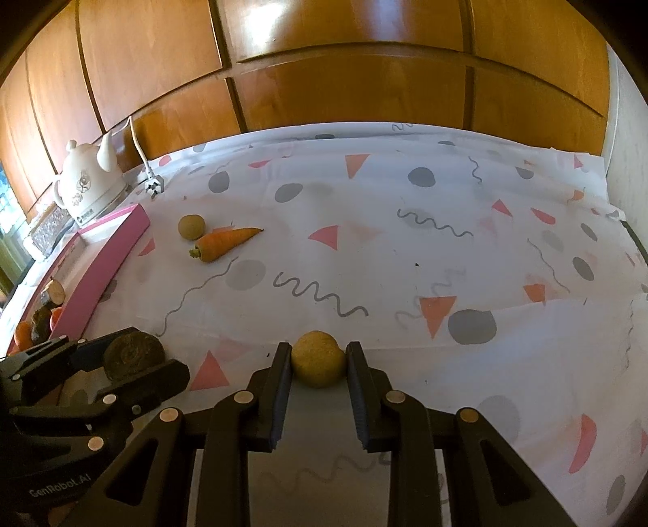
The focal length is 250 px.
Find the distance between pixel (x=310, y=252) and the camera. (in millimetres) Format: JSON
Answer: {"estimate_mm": 183}
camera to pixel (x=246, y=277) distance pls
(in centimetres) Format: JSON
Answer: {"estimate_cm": 17.3}
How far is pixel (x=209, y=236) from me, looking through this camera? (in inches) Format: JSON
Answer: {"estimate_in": 7.4}
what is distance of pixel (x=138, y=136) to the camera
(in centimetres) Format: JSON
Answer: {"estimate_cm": 36.7}
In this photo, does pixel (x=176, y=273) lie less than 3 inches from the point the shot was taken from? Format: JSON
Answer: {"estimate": false}
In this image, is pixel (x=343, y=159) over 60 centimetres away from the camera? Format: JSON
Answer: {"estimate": false}
